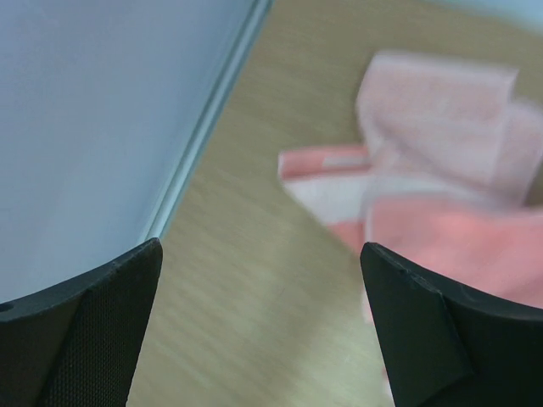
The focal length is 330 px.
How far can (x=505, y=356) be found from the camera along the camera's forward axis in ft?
0.202

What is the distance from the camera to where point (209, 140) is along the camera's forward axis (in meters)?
0.452

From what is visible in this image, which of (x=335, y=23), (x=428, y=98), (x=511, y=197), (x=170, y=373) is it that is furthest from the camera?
(x=170, y=373)

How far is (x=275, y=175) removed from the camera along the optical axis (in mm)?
420

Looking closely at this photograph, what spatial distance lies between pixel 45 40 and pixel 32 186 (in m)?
0.138

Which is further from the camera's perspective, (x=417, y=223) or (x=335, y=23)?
(x=335, y=23)

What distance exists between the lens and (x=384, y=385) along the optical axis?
37.0 cm

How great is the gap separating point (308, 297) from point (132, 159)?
0.281m

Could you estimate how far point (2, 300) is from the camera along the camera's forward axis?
1.164 feet

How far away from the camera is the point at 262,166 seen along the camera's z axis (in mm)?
426

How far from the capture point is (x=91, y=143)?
362mm

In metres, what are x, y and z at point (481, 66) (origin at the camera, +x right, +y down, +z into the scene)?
(0.228, -0.151, 0.359)

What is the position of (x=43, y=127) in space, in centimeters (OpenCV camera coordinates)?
(-21.4, -7.3, 30.8)

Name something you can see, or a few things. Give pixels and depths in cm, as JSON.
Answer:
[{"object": "towels", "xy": [441, 160], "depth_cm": 36.4}]

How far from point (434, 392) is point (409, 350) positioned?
0.015 meters

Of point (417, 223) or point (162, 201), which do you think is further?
point (162, 201)

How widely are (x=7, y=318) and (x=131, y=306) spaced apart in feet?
0.167

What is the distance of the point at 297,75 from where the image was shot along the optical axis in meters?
0.421
